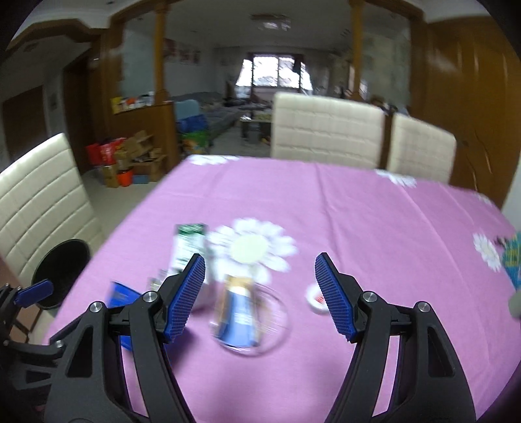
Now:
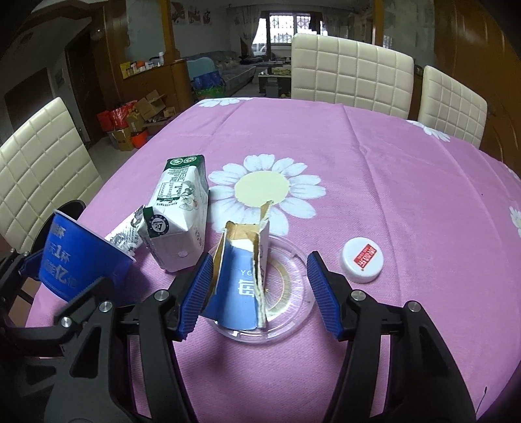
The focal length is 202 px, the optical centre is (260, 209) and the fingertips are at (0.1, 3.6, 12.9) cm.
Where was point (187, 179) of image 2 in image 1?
[197, 245]
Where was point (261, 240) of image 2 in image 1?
[251, 288]
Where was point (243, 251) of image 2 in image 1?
[239, 295]
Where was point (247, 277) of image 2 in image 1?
[242, 312]
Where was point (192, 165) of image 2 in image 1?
[199, 233]
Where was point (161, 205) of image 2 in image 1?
[180, 264]
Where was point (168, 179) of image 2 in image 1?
[182, 244]
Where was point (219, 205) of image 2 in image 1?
[218, 260]
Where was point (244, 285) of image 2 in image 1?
[241, 317]
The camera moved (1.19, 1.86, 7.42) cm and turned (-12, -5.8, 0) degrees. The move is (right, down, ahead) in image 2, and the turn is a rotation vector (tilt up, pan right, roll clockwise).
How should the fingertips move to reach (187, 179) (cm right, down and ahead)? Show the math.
In image 1: (197, 245)
Lens distortion: small
Corrected for the turn = (197, 245) rotated by (12, 5.8, 0) degrees = (220, 202)
Shift in x = 220 - 187 = 33 px
Pixels from centre = 220 - 260 = -40 px
Depth = (focal length * move right - pixels from centre * move ahead) / shift = (202 * 1.19 - (-40) * 7.42) / 33 = (240.38 - (-296.8)) / 33 = 537.18 / 33 = 16.3 cm
Right of the camera ≈ -6.2 cm
Down from the camera ≈ -2.6 cm
Offset = (right, down, depth) - fingertips = (-6.2, -2.6, 16.3) - (0.1, 3.6, 12.9) = (-6.3, -6.2, 3.4) cm
Between the fingers? no
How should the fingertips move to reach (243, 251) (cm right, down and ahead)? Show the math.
In image 1: (239, 295)
Lens distortion: small
Corrected for the turn = (239, 295) rotated by (12, 5.8, 0) degrees = (260, 248)
Shift in x = 260 - 243 = 17 px
Pixels from centre = 260 - 260 = 0 px
Depth = (focal length * move right - pixels from centre * move ahead) / shift = (202 * 1.19 - 0 * 7.42) / 17 = (240.38 - 0) / 17 = 240.38 / 17 = 14.1 cm
Right of the camera = (x - centre x) * depth / focal length = (243 - 260) * 14.1 / 202 = -1.2 cm
Down from the camera = (y - centre y) * depth / focal length = (251 - 209) * 14.1 / 202 = 2.9 cm
Offset = (right, down, depth) - fingertips = (-1.2, 2.9, 14.1) - (0.1, 3.6, 12.9) = (-1.3, -0.7, 1.2) cm
Between the fingers? maybe
